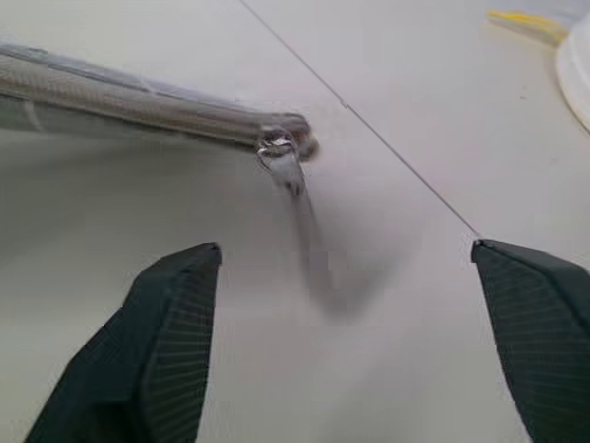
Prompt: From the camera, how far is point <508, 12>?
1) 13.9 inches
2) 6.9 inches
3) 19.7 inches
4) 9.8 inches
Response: 1

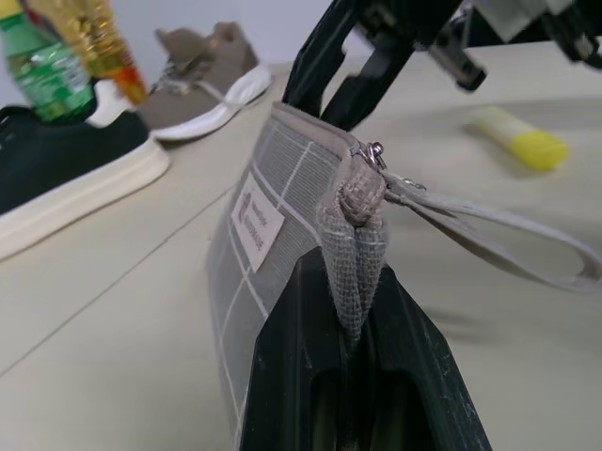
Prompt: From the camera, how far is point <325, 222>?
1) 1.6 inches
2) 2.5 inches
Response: 2

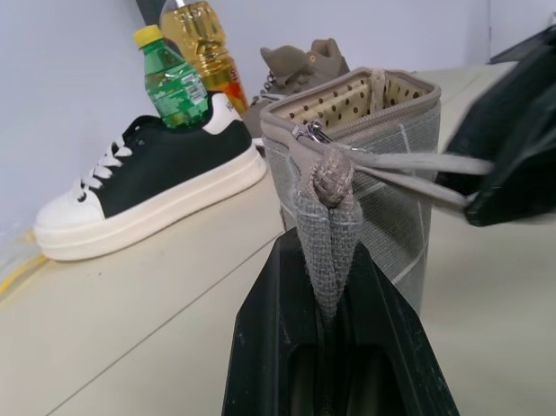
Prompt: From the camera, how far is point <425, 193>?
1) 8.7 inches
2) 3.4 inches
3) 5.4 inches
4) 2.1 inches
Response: 2

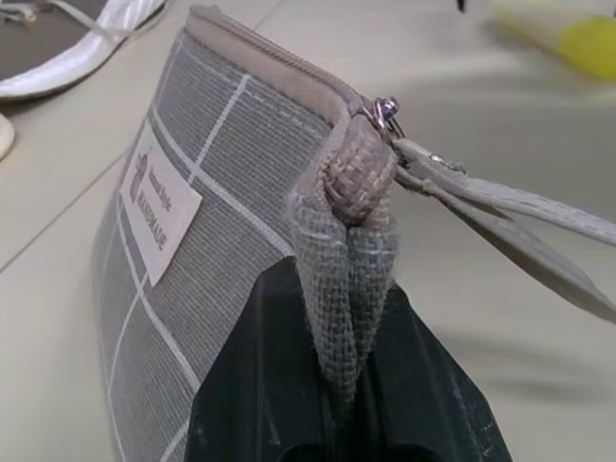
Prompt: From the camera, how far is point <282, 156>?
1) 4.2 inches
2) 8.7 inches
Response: 1

